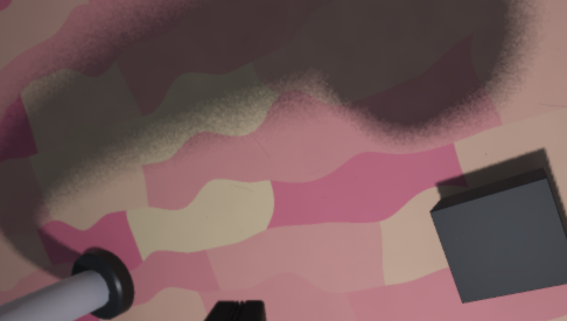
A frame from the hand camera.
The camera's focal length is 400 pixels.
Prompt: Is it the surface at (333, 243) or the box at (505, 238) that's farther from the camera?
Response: the surface at (333, 243)

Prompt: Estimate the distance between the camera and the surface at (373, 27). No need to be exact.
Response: around 13 inches

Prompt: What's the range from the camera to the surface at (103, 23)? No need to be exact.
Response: around 20 inches

